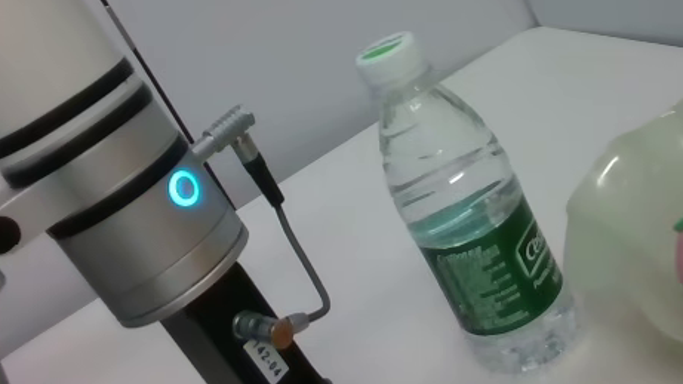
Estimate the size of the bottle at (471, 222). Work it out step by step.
Real size ≈ 18.1 cm
Edges: (380, 40), (542, 363)
Apparent size = √((542 - 380)² + (363 - 40)²) = 361 px
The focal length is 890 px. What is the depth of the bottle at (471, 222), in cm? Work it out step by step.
Distance = focal length × real size / apparent size = 890 × 18.1 / 361 = 44.6 cm
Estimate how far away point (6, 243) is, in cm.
32.0
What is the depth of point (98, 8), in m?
0.801
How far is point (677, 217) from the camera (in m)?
0.487
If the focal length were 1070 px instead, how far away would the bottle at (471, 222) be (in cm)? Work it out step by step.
Distance = focal length × real size / apparent size = 1070 × 18.1 / 361 = 53.6 cm
